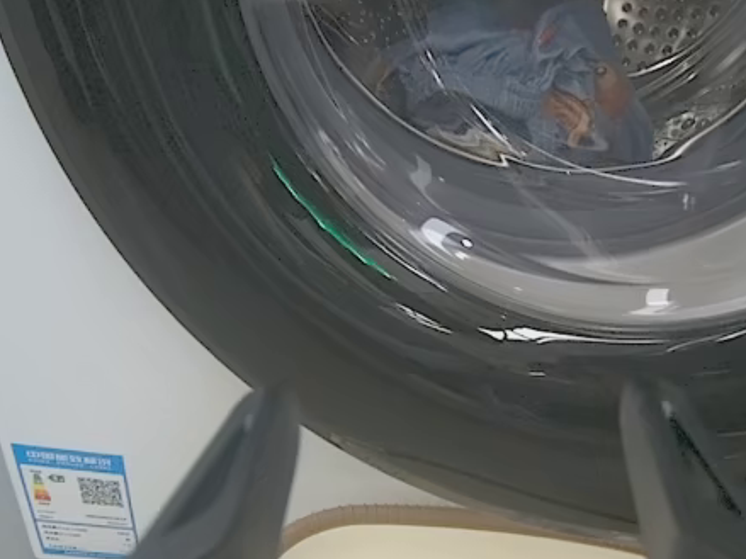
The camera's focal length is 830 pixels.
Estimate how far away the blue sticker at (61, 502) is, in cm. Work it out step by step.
Real size ~ 6.4 cm
Opposite edges: (23, 500), (132, 508)
Size in pixels = sqrt((132 - 23)**2 + (508 - 500)**2) = 109 px
Depth = focal length * real size / size in pixels = 830 * 6.4 / 109 = 48.7 cm
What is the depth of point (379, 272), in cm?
36.8
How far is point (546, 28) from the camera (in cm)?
43.3
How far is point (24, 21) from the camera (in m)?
0.289
